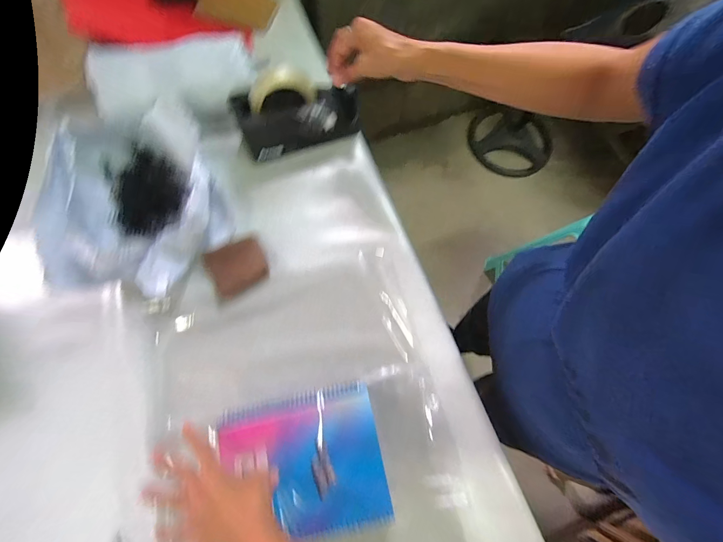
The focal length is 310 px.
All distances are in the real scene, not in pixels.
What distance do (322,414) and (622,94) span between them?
0.501 meters

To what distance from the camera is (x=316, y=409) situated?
40.5cm

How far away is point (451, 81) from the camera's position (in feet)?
1.279

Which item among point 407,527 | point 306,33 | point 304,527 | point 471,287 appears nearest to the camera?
point 304,527

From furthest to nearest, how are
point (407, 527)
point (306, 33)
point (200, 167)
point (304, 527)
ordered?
point (306, 33), point (200, 167), point (407, 527), point (304, 527)

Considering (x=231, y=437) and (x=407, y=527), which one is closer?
(x=231, y=437)

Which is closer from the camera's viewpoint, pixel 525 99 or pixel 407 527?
pixel 525 99

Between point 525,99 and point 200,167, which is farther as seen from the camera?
point 200,167

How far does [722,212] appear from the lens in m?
0.175

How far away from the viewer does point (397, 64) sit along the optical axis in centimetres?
38.5

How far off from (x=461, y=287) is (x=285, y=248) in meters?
1.119

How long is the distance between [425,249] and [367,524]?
1.265m

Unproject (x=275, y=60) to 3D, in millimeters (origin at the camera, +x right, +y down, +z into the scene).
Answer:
(-184, -451, 663)

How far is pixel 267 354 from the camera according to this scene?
0.476 m

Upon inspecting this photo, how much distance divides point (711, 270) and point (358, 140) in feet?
1.702

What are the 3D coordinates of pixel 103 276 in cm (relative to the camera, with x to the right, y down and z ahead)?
(-36.8, 0.7, 44.3)

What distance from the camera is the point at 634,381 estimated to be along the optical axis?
0.710 feet

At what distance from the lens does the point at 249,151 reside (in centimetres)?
52.4

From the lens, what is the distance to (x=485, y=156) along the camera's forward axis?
158.1 cm

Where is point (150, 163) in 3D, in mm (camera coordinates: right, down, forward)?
(-360, -185, 530)

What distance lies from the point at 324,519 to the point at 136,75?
69.9cm

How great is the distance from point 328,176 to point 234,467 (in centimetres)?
45.7

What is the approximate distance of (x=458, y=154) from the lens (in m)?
1.551
